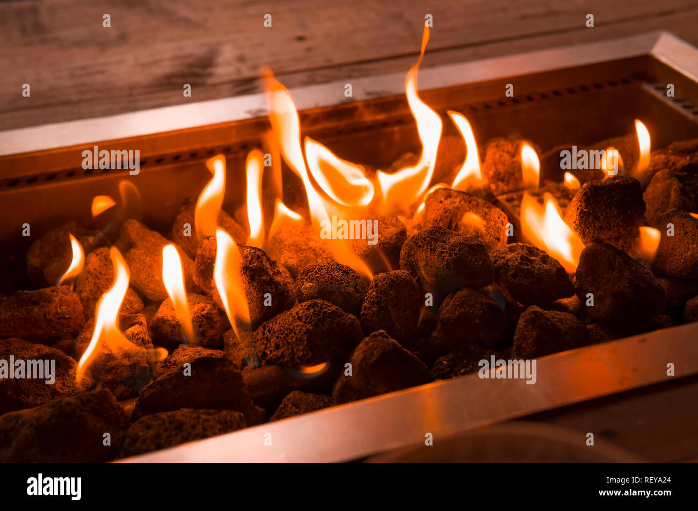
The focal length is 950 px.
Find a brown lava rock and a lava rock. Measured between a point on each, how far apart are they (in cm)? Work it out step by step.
Brown lava rock: pixel (198, 390), depth ≈ 56.6 cm
Lava rock: pixel (177, 429), depth ≈ 52.8 cm
Difference in the image plane ≈ 1.7 cm
Depth difference = 56.6 - 52.8 = 3.8 cm
Total distance = √(difference in the image plane² + depth difference²) = √(1.7² + 3.8²) = 4.2 cm
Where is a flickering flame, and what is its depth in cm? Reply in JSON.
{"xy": [430, 138], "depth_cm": 79.1}
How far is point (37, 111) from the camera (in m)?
0.97
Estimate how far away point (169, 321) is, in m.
0.66
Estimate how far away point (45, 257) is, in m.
0.74
